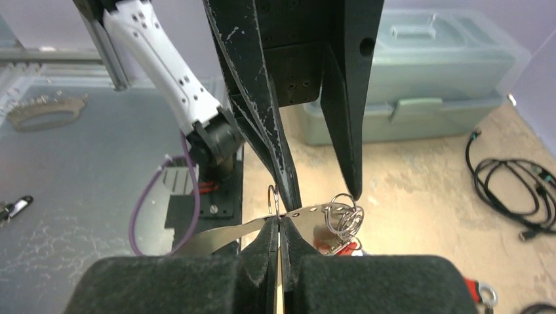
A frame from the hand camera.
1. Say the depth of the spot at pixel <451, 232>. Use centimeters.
51.7 cm
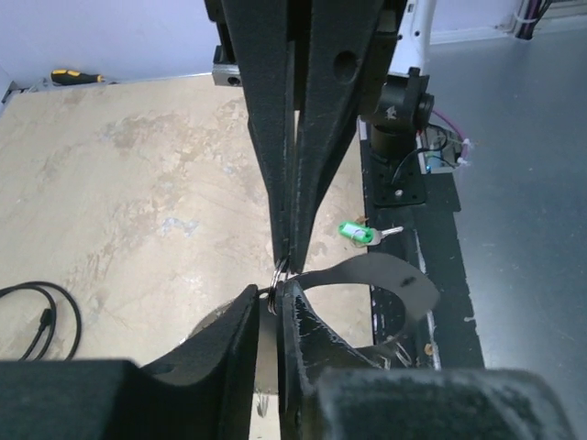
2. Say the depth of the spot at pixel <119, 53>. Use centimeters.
80.4 cm
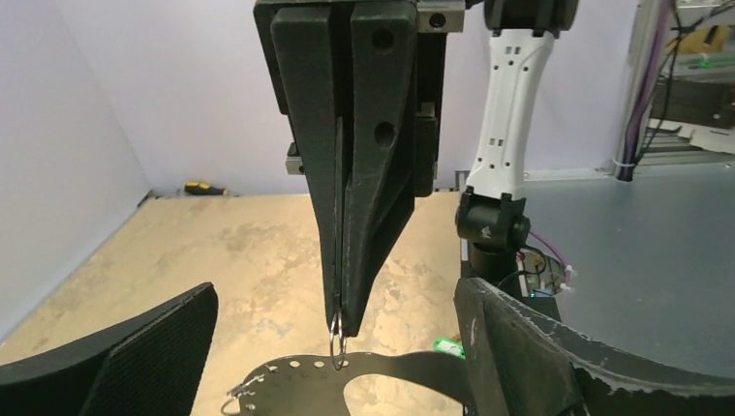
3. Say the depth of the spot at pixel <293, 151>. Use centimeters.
22.5 cm
